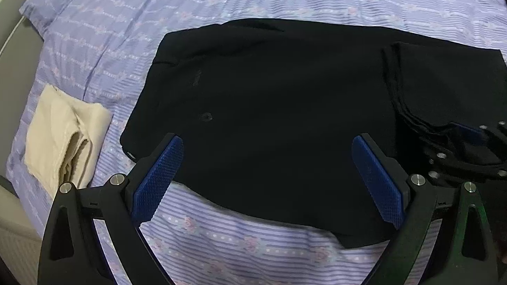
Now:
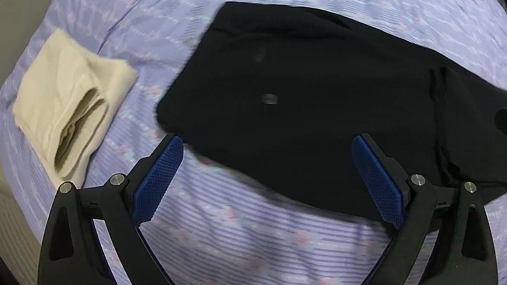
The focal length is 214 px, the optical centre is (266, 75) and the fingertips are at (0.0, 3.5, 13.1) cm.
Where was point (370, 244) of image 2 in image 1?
[323, 250]
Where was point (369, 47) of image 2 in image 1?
[303, 44]
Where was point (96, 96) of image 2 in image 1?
[81, 138]
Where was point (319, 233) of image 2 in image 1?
[267, 239]
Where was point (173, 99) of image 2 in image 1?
[131, 132]
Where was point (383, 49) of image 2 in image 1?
[320, 42]
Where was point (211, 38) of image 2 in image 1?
[155, 72]
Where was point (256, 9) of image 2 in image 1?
[190, 35]
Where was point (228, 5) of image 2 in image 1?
[167, 37]
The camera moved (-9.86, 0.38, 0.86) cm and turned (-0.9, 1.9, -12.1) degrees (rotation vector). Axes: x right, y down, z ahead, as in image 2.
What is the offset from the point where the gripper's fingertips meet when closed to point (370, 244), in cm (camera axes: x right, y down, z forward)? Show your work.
Match in image 1: (323, 250)
Lens distortion: too large to triangulate
Estimated depth ≈ 15.9 cm
Right of the camera ≈ 11.4 cm
Down from the camera ≈ 18.5 cm
From the fingertips = (right, down, depth) - fingertips = (11.4, 18.5, 15.9) - (0.0, 3.5, 13.1) = (11.4, 15.0, 2.8) cm
Would closing now pinch that exact spot? no
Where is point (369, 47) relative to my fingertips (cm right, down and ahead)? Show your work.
Match in image 1: (303, 44)
Lens distortion: too large to triangulate
Estimated depth ≈ 29.0 cm
Right of the camera ≈ 15.2 cm
Down from the camera ≈ -4.3 cm
From the fingertips = (right, down, depth) - fingertips = (15.2, -4.3, 29.0) - (0.0, 3.5, 13.1) = (15.2, -7.8, 15.9) cm
Would closing now pinch that exact spot? no
